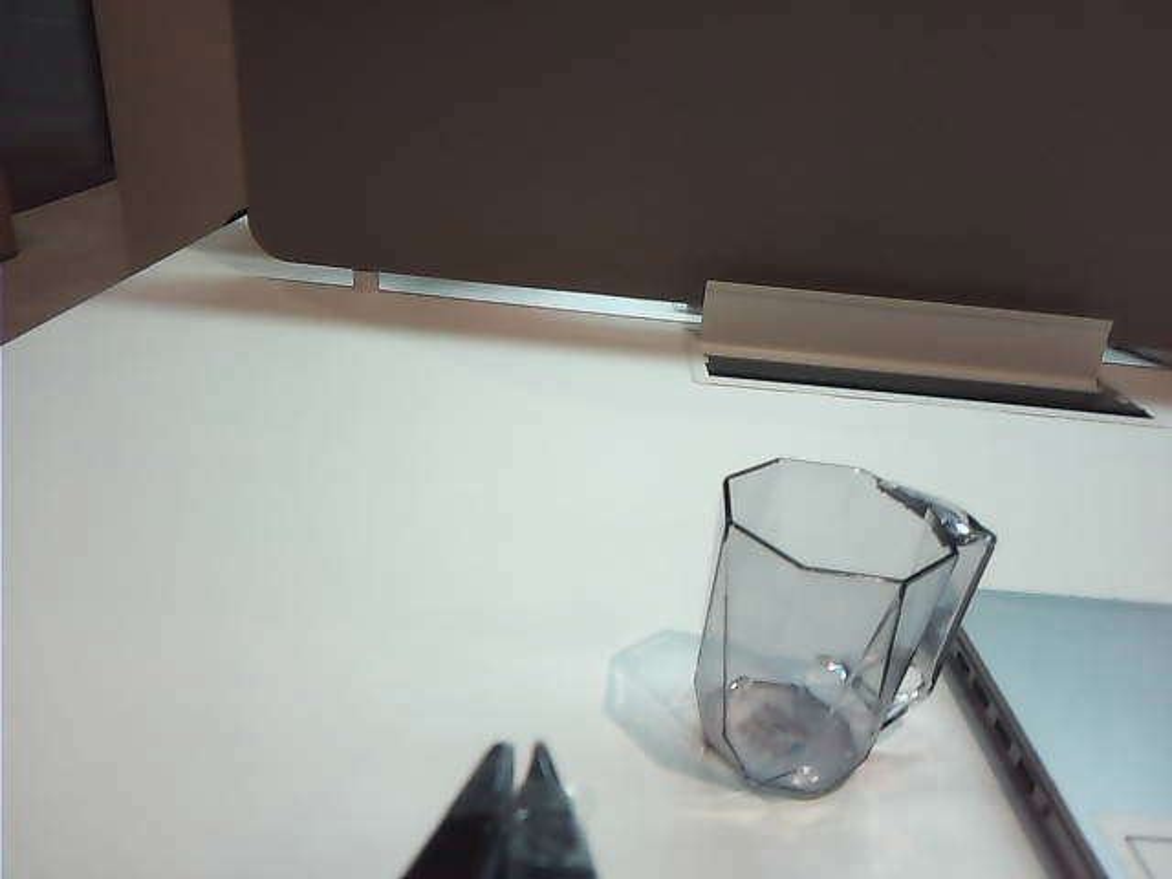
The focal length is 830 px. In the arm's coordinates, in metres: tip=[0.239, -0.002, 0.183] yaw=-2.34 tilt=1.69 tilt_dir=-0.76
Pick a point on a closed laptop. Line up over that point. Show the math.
Closed laptop: pixel (1081, 716)
Where the gripper would land: below the picture
Gap right in the picture: about 0.208 m
Gap up in the picture: about 0.190 m
Picture right, in the arm's axes = (cos(yaw), sin(yaw)) = (cos(-2.34), sin(-2.34)) = (-0.696, -0.718)
Picture up, in the arm's axes = (-sin(yaw), cos(yaw)) = (0.718, -0.696)
Move = gap right * picture right + gap up * picture up = 0.208 * (-0.696, -0.718) + 0.190 * (0.718, -0.696) = (-0.008, -0.282) m
New position = tip + move = (0.239, -0.002) + (-0.008, -0.282) = (0.231, -0.284) m
Distance to move = sqrt((-0.008)^2 + (-0.282)^2) = 0.282 m
Lined up to begin with (within 0.02 m)? 0.282 >= 0.02, so no
